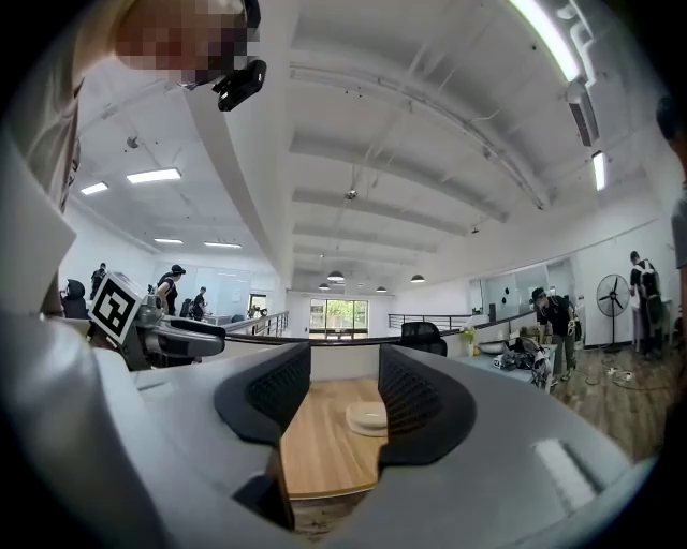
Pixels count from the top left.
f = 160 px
Can you measure the point at column 289, row 172 to the box at column 367, row 417? Roughly is fine.
368 cm.

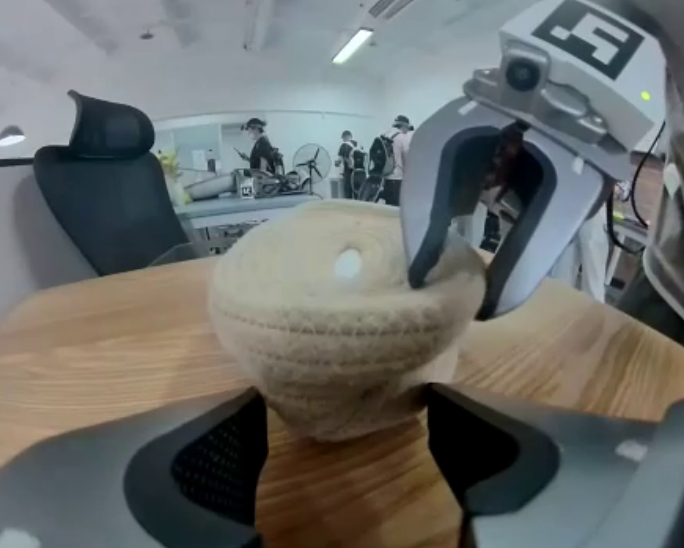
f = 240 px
Can you measure the point at column 225, row 213 to the point at column 194, row 188? Roughly is fine.
60 cm.

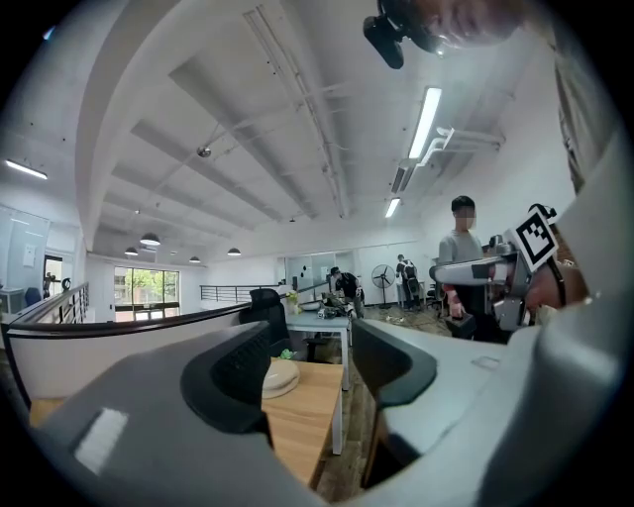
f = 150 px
Can you measure the point at column 393, row 123 to the box at column 279, row 375? Roughly is fine.
335 cm.

